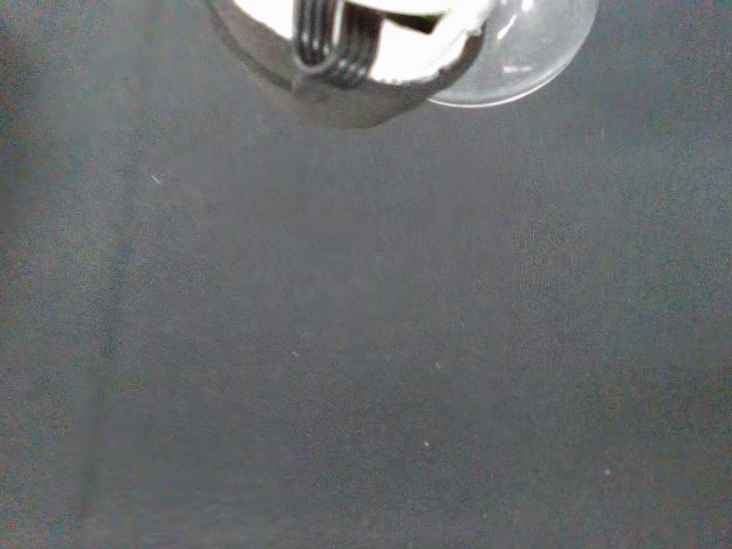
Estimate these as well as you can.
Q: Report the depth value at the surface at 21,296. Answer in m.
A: Close to 0.26 metres.
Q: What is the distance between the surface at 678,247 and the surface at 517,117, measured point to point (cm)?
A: ~8 centimetres
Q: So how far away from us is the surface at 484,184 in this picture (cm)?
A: 26 centimetres or so.
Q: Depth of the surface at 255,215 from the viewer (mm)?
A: The depth is 262 millimetres.
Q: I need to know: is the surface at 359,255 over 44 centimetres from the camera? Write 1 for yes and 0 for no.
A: 0
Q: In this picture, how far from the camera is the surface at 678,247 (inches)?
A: 9 inches from the camera.
